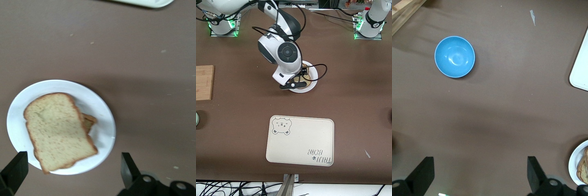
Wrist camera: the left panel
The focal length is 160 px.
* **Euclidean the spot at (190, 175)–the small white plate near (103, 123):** 0.268 m
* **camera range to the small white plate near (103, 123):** 0.323 m
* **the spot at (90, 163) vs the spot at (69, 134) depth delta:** 0.056 m
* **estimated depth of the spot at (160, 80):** 0.321 m
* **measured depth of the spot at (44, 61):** 0.305 m
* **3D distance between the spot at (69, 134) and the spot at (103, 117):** 0.076 m
